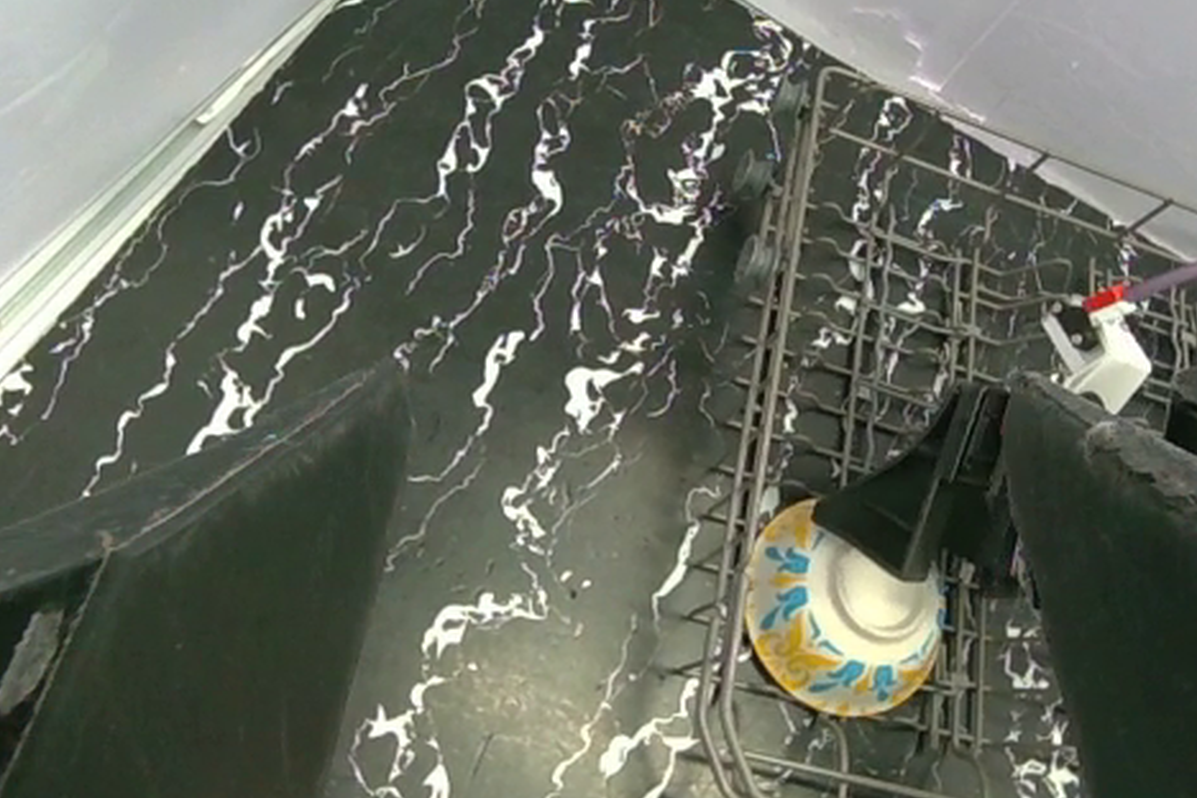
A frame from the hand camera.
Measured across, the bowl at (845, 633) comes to 11.2 centimeters.
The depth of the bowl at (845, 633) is 51.2 centimeters.
